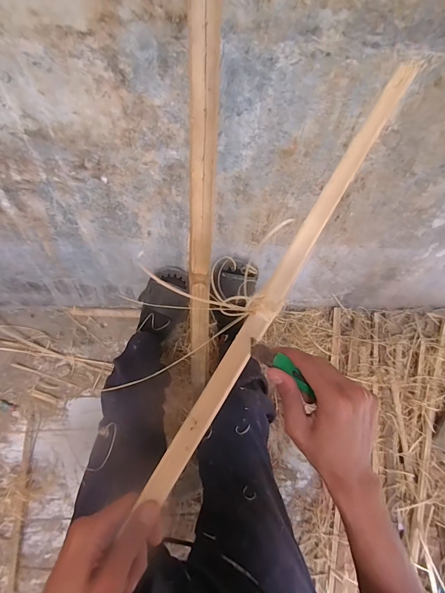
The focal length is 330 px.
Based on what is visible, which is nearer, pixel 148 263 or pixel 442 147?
pixel 442 147

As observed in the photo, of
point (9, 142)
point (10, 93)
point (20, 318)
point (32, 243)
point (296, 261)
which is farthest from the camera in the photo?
point (20, 318)

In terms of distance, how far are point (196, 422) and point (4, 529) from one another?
2.608ft

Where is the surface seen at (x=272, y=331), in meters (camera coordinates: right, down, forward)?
(0.162, 0.116, 1.086)

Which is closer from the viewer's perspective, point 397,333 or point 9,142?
point 9,142

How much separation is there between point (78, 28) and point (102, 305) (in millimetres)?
768

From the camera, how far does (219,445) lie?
54.0cm

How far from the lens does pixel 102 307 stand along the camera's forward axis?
1109mm

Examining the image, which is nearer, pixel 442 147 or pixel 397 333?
pixel 442 147

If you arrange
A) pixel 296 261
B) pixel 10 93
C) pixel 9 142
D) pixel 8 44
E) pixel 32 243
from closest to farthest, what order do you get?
pixel 296 261 → pixel 8 44 → pixel 10 93 → pixel 9 142 → pixel 32 243

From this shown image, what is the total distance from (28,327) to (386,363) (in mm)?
1145

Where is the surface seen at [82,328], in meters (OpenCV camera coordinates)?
(-0.453, 0.102, 1.076)

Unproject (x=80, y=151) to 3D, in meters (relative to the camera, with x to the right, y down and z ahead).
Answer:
(-0.279, -0.284, 0.654)

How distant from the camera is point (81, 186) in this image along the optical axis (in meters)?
0.724

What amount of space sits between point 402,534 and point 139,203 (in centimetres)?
101.8

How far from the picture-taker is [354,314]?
3.781ft

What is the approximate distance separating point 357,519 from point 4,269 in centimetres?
104.7

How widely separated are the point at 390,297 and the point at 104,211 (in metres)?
0.951

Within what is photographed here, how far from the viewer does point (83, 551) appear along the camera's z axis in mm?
291

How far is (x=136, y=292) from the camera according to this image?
1.050m

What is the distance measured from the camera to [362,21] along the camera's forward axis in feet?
1.619

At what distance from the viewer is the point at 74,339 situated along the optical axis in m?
1.053

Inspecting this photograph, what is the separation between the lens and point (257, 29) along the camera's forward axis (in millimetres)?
499
